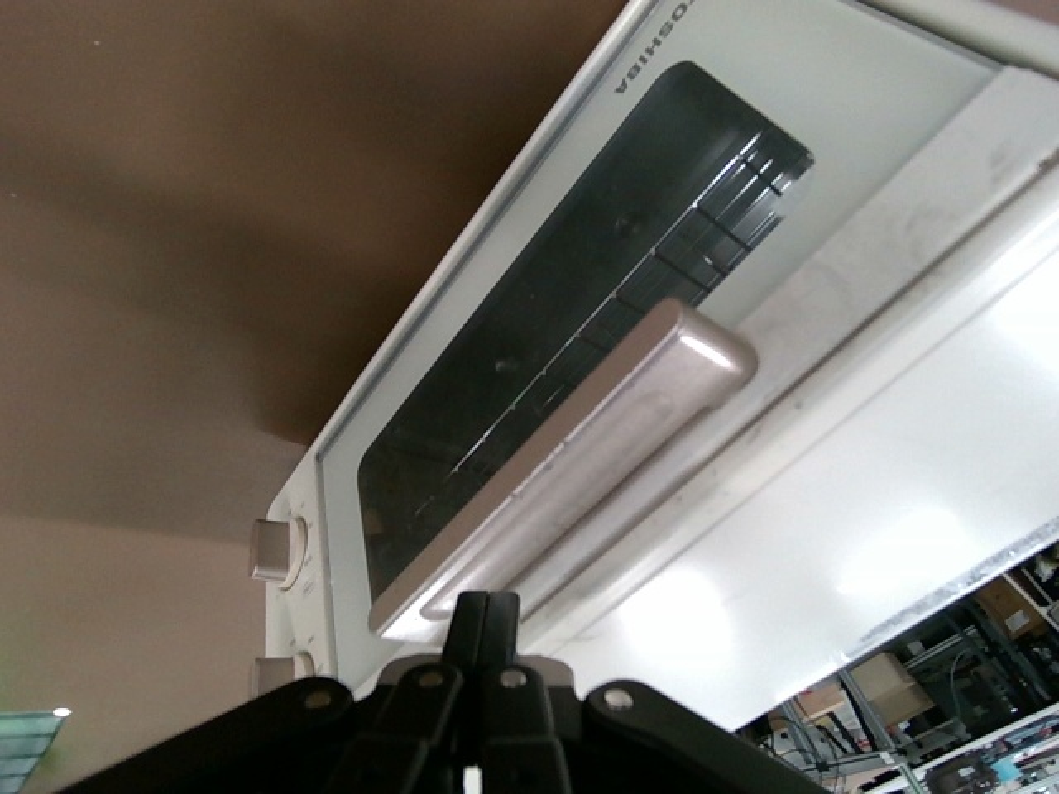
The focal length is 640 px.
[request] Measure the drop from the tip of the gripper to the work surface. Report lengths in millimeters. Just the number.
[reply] 205
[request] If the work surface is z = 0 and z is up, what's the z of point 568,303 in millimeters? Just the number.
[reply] 81
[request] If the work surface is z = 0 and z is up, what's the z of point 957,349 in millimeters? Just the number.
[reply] 203
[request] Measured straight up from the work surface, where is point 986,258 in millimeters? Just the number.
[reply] 199
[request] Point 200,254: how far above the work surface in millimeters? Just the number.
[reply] 0
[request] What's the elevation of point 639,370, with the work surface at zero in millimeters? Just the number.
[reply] 181
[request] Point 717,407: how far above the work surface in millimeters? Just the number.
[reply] 186
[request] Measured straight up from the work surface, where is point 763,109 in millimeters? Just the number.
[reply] 117
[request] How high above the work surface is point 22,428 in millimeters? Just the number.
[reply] 0
